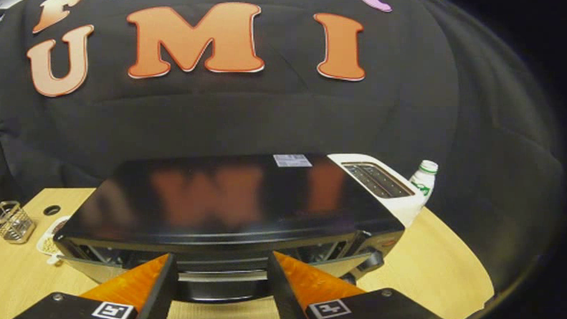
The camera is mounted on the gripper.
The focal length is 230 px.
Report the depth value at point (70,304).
44 mm

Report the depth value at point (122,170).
293 mm

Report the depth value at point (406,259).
381 mm

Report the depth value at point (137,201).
220 mm

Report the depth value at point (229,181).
290 mm

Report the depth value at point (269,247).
189 mm

